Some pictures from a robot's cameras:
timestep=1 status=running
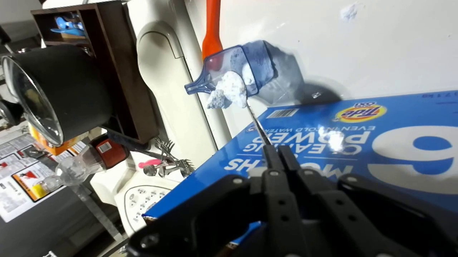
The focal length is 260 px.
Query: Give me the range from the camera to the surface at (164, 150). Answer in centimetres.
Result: 65.8 cm.
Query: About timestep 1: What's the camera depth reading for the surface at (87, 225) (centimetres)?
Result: 110.6 cm.
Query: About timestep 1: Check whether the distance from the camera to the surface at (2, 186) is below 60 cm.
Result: No.
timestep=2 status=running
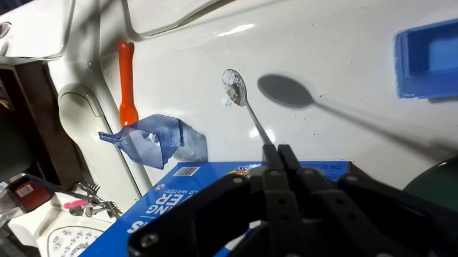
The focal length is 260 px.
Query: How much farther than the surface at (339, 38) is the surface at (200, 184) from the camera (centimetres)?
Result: 10.0 cm.
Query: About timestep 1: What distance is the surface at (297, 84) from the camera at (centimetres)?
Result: 36.0 cm.
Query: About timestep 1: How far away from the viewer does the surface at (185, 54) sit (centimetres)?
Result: 45.4 cm.
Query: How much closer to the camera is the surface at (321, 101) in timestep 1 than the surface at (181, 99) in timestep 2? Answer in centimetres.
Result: 6.4 cm.
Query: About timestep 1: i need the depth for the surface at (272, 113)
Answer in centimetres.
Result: 37.1 cm.
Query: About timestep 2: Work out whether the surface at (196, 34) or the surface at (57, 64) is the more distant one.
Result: The surface at (57, 64).
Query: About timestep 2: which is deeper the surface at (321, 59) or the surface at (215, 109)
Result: The surface at (215, 109).
